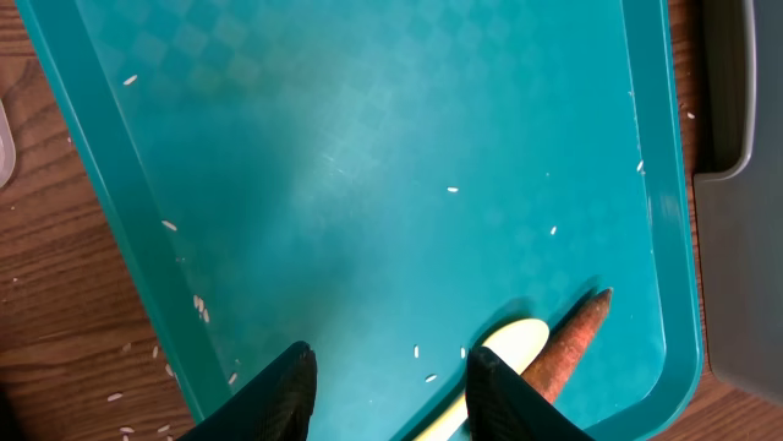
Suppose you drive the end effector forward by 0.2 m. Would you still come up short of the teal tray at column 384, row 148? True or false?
false
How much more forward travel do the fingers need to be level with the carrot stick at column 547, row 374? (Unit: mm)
98 mm
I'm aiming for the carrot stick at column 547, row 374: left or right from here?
right
